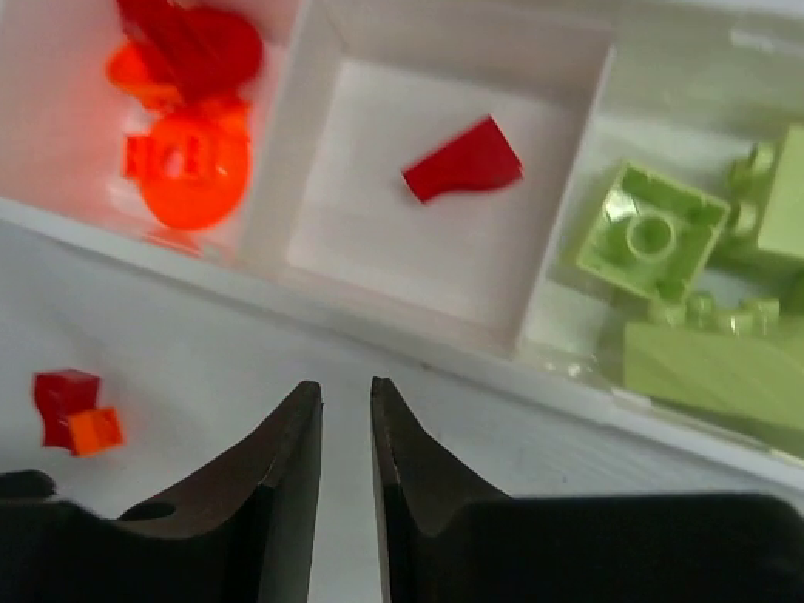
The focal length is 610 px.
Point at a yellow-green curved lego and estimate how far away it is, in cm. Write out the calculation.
Pixel: (753, 363)
Endpoints: (733, 416), (757, 301)
Size in pixels = √((757 − 733)² + (416 − 301)²) = 117 px
Real size ≈ 2.8 cm
Depth = focal length × real size / size in pixels = 610 × 2.8 / 117 = 14.6 cm
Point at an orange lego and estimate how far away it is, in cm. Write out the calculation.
Pixel: (97, 432)
Endpoints: (71, 437), (120, 425)
Size in pixels = √((120 − 71)² + (437 − 425)²) = 50 px
Real size ≈ 1.8 cm
Depth = focal length × real size / size in pixels = 610 × 1.8 / 50 = 22.0 cm
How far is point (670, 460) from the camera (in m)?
0.189
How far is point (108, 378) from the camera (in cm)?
24.2
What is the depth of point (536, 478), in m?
0.200
